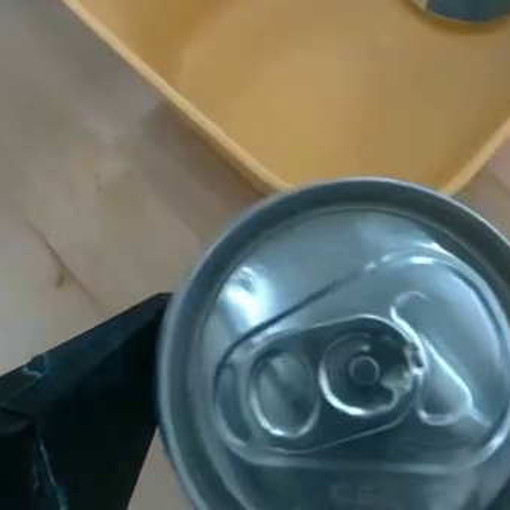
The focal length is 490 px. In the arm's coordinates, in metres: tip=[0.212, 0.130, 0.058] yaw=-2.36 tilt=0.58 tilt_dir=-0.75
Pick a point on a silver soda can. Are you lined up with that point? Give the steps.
Silver soda can: pixel (362, 366)
Going straight down, the gripper lands at: (362, 320)
Gap right in the picture ≈ -0.001 m
Gap up in the picture ≈ -0.008 m
Picture right, in the arm's axes = (cos(yaw), sin(yaw)) = (cos(-2.36), sin(-2.36)) = (-0.710, -0.704)
Picture up, in the arm's axes = (-sin(yaw), cos(yaw)) = (0.704, -0.710)
Move = gap right × picture right + gap up × picture up = -0.001 × (-0.710, -0.704) + (-0.008) × (0.704, -0.710) = (-0.005, 0.006) m
Goal = tip + move = (0.212, 0.130) + (-0.005, 0.006) = (0.207, 0.136) m
Distance to move = √((-0.005)² + 0.006²) = 0.008 m
Lined up (within 0.02 m)? 0.008 < 0.02, so yes
